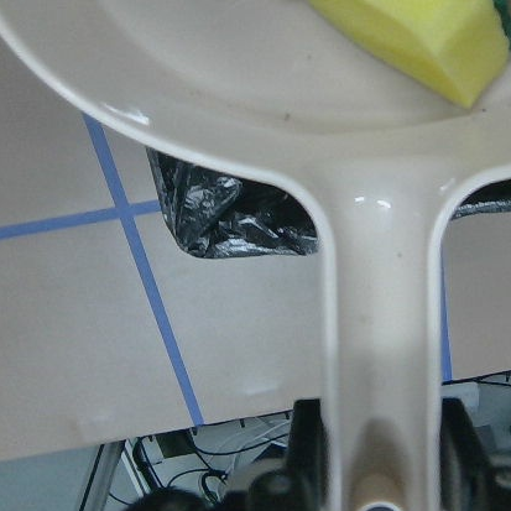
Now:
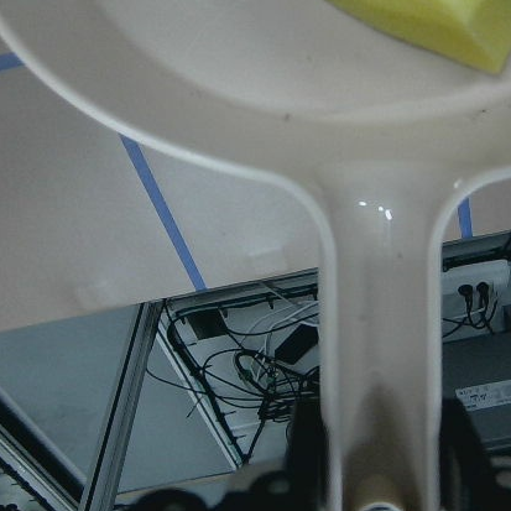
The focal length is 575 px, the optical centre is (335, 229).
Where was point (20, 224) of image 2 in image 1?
[37, 360]
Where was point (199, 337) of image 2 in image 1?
[166, 455]
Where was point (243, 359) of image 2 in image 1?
[209, 480]
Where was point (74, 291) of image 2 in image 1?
[77, 423]
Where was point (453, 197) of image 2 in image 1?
moved
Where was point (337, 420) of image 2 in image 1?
moved
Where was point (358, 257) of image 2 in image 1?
moved
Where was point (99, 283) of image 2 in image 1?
[102, 416]
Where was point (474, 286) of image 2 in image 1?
hidden
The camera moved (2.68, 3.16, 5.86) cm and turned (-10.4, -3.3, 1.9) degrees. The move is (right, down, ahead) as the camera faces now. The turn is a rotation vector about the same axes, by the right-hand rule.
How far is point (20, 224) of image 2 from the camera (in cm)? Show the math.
Match in image 1: (37, 360)
Lens distortion: small
With the camera's turn undone = (37, 360) rotated by (10.4, 3.3, -1.9) degrees = (87, 260)
Disparity in x = 87 - 20 = 67 px
Pixels from centre = 87 - 335 = -248 px
Depth = (focal length * move right - pixels from centre * move ahead) / disparity = (575 * 2.68 - (-248) * 5.86) / 67 = (1541 - (-1453.28)) / 67 = 2994.28 / 67 = 44.7 cm
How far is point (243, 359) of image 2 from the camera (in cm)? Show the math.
Match in image 1: (209, 480)
Lens distortion: small
With the camera's turn undone = (209, 480) rotated by (10.4, 3.3, -1.9) degrees = (256, 365)
Disparity in x = 256 - 243 = 13 px
Pixels from centre = 256 - 335 = -79 px
Depth = (focal length * move right - pixels from centre * move ahead) / disparity = (575 * 2.68 - (-79) * 5.86) / 13 = (1541 - (-462.94)) / 13 = 2003.94 / 13 = 154.1 cm
